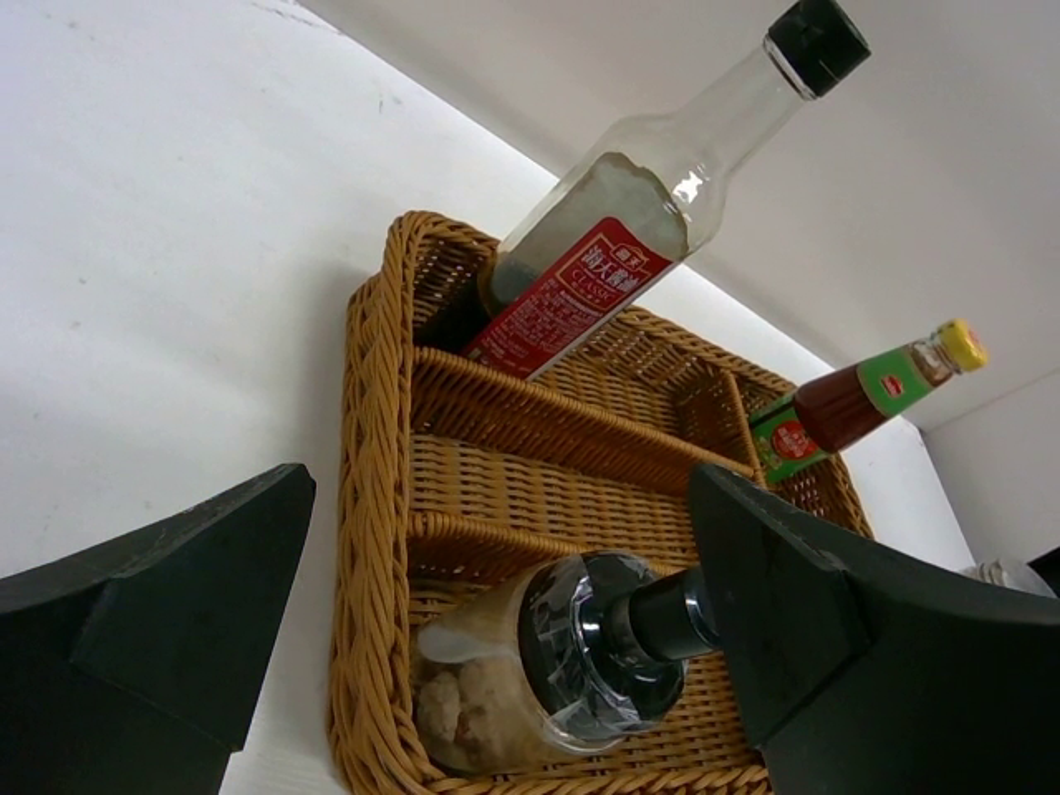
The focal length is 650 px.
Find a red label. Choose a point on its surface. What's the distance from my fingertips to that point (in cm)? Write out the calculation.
Where the fingertips would meet: at (496, 478), depth ≈ 14.9 cm
Red label: at (608, 265), depth ≈ 27.1 cm
Forward = object depth − fingertip depth = 27.1 − 14.9 = 12.2 cm
Right of the fingertips ≈ 4.3 cm
Down from the fingertips ≈ -7.6 cm
Straight-line distance = √(forward² + right² + down²) = √(12.2² + 4.3² + (-7.6)²) = 15.0 cm
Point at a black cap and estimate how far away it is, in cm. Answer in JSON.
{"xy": [815, 37], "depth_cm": 21.9}
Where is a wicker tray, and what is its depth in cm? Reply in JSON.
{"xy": [481, 472], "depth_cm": 35.6}
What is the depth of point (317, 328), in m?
0.349
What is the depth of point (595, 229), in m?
0.266
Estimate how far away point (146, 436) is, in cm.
26.8
